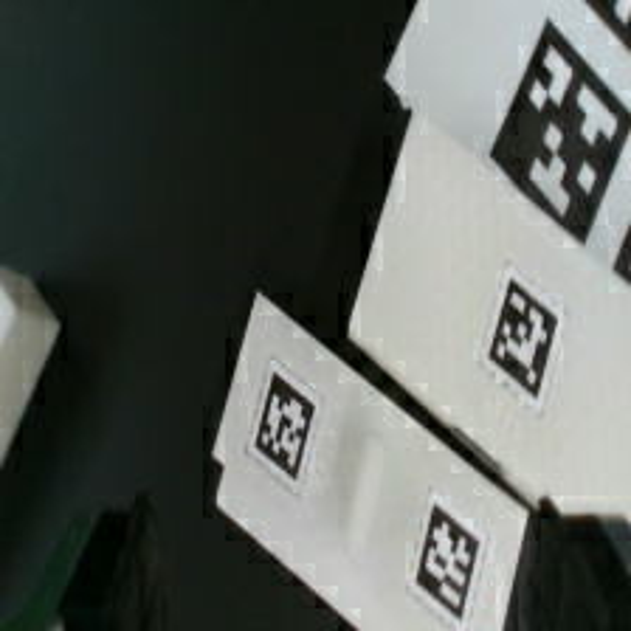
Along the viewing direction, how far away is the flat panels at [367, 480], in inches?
Around 6.7 inches.
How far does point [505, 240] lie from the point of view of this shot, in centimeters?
Its depth is about 17.5 centimeters.
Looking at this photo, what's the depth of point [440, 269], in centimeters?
That's 17.6 centimeters.
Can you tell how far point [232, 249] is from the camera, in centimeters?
I'd estimate 21.1 centimeters.
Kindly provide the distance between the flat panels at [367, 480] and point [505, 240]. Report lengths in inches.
I get 3.0 inches.
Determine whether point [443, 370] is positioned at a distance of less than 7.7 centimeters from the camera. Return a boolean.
False
